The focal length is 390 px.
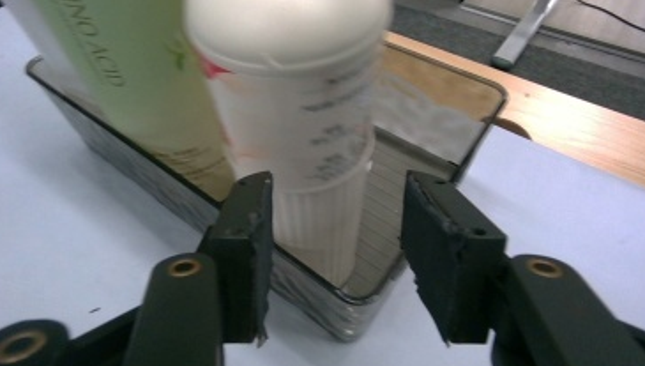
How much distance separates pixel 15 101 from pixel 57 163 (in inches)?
3.86

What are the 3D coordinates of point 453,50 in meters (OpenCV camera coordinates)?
(0.459, -0.467, 1.367)

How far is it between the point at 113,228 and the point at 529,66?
1.410 metres

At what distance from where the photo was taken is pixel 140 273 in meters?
0.237

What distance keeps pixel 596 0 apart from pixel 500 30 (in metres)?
0.447

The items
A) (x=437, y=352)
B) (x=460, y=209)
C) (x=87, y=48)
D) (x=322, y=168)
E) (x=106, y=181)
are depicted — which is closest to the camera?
(x=460, y=209)

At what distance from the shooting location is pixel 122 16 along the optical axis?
14.4cm

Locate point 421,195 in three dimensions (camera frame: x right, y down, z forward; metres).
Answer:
(0.023, 0.003, 0.092)

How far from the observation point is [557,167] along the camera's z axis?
11.09 inches

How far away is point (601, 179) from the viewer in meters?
0.276

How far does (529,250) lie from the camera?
245 mm

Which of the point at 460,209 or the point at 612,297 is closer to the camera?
the point at 460,209

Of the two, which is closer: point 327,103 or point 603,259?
point 327,103

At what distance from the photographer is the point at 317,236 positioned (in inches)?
6.55

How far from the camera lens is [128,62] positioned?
15.9 cm

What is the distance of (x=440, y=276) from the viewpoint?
3.19 inches

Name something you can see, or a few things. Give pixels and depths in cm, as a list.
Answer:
- green bottle (126, 66): 16.0 cm
- cream bottle (303, 101): 10.5 cm

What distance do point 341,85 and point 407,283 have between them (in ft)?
0.526
